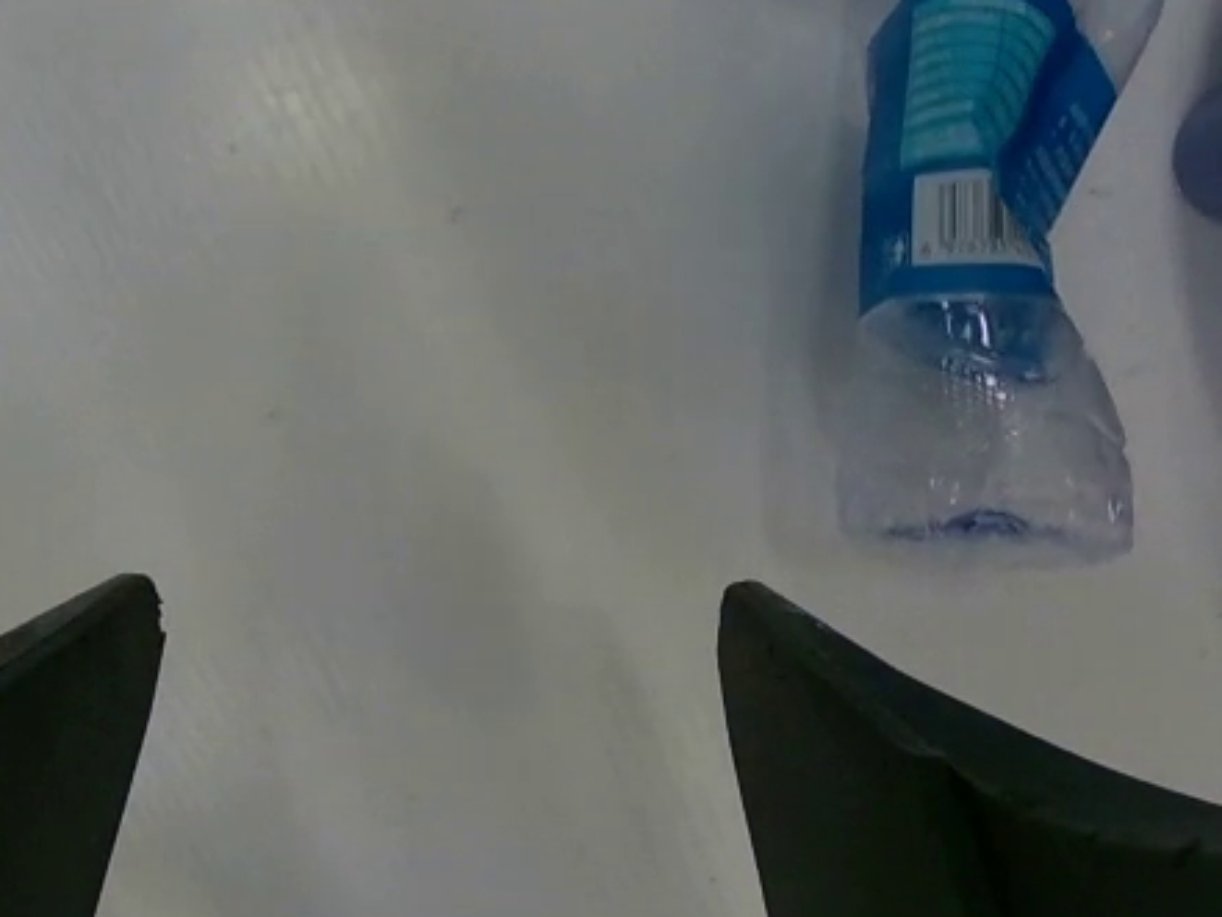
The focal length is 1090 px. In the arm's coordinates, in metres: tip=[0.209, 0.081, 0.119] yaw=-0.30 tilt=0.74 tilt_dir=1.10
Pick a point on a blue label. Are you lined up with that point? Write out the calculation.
Blue label: at (990, 90)
Spot straight below the gripper: (384, 480)
Error right in the picture: about 0.103 m
Error up in the picture: about 0.079 m
Picture right, in the arm's axes = (cos(yaw), sin(yaw)) = (cos(-0.30), sin(-0.30)) = (0.955, -0.296)
Picture up, in the arm's axes = (-sin(yaw), cos(yaw)) = (0.296, 0.955)
Move = error right * picture right + error up * picture up = 0.103 * (0.955, -0.296) + 0.079 * (0.296, 0.955) = (0.122, 0.045) m
Goal = tip + move = (0.209, 0.081) + (0.122, 0.045) = (0.331, 0.126) m
Distance to move = sqrt(0.122^2 + 0.045^2) = 0.130 m
Lined up (within 0.02 m)? 0.130 >= 0.02, so no
